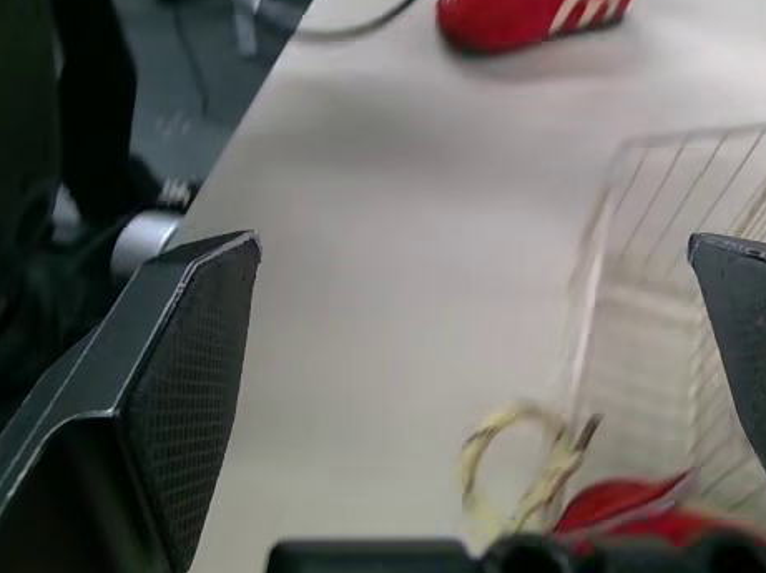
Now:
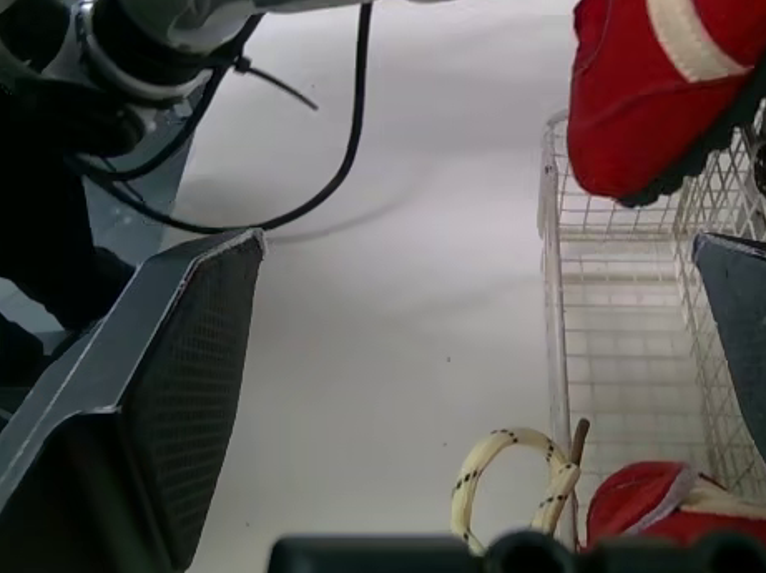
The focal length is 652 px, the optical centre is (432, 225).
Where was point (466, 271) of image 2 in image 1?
[502, 266]
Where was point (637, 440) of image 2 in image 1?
[624, 467]
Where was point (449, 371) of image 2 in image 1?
[464, 354]
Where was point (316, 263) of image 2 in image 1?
[364, 219]
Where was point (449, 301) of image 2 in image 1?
[480, 290]
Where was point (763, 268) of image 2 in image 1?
on the gripper
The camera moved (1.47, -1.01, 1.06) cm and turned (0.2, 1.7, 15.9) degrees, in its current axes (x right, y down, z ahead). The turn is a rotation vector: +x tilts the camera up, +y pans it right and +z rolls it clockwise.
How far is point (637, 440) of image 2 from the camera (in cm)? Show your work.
Match in image 1: (624, 467)
Lens distortion: small
Without the rotation = (624, 467) rotated by (-0.2, -1.7, -15.9) degrees = (662, 409)
Parallax in y = 409 - 440 = -31 px
Pixels from centre = 409 - 225 = 184 px
Depth = (focal length · move down - pixels from centre · move ahead) / parallax = (652 · (-1.01) - 184 · 1.06) / (-31) = (-658.52 - 195.04) / (-31) = -853.56 / (-31) = 27.5 cm
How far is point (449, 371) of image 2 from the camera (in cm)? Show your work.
Match in image 1: (464, 354)
Lens distortion: small
Without the rotation = (464, 354) rotated by (-0.2, -1.7, -15.9) degrees = (479, 345)
Parallax in x = 479 - 449 = 30 px
Pixels from centre = 479 - 432 = 47 px
Depth = (focal length · move right - pixels from centre · move ahead) / parallax = (652 · 1.47 - 47 · 1.06) / 30 = (958.44 - 49.82) / 30 = 908.62 / 30 = 30.3 cm
